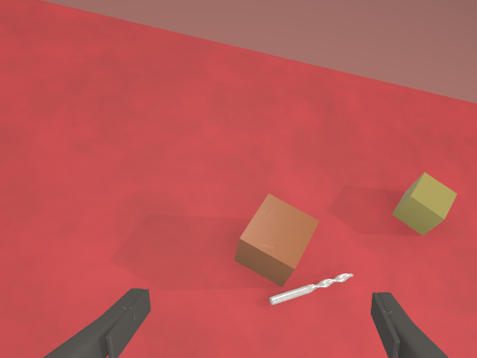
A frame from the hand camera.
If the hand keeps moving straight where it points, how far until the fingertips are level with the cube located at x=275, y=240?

~0.111 m.

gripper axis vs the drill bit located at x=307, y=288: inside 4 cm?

No.

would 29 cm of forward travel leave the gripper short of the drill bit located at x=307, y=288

No.

